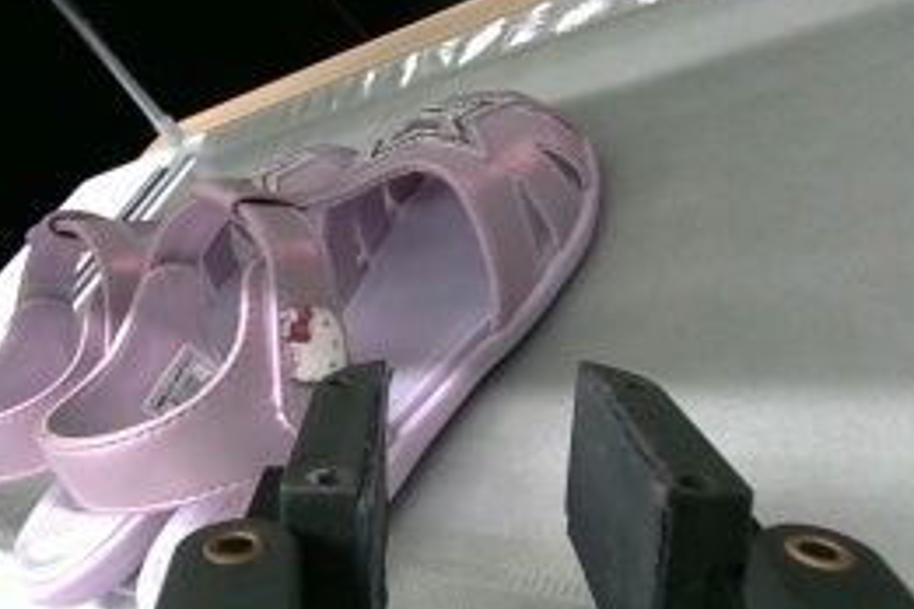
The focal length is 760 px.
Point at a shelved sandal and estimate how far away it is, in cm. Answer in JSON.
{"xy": [404, 267], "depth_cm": 23.1}
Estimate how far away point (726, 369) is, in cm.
15.1
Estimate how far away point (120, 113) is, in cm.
115.5
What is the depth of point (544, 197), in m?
0.189
